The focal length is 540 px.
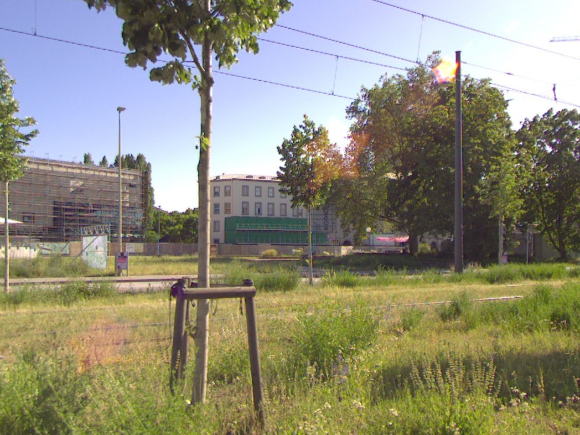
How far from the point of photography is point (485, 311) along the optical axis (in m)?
10.3

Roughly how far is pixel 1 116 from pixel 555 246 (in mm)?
59947

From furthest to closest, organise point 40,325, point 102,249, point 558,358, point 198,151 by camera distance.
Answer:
1. point 102,249
2. point 40,325
3. point 558,358
4. point 198,151

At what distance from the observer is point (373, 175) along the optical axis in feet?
200

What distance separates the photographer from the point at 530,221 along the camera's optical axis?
67702 millimetres

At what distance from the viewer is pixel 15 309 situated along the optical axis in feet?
35.9

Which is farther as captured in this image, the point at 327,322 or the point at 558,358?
the point at 558,358

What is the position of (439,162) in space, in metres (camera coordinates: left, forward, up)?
(-11.43, 43.33, 4.00)

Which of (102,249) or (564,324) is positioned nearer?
(564,324)

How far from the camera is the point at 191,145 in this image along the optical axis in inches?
167

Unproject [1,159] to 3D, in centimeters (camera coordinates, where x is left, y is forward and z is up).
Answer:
(760, 1383, 148)

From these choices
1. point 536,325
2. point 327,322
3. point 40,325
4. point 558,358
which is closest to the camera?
point 327,322

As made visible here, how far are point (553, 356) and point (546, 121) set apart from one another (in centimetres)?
6163

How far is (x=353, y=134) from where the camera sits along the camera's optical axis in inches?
2566

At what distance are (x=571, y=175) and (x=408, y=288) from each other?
161 ft

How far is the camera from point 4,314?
9994mm

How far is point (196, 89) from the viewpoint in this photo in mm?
4307

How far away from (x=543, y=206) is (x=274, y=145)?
52352mm

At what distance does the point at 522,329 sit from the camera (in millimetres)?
9056

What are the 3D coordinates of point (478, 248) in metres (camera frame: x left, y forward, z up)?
(-15.61, 46.80, -2.50)

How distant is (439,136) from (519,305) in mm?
45329

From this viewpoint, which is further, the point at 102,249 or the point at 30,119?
the point at 102,249

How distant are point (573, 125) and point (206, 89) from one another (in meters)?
64.8
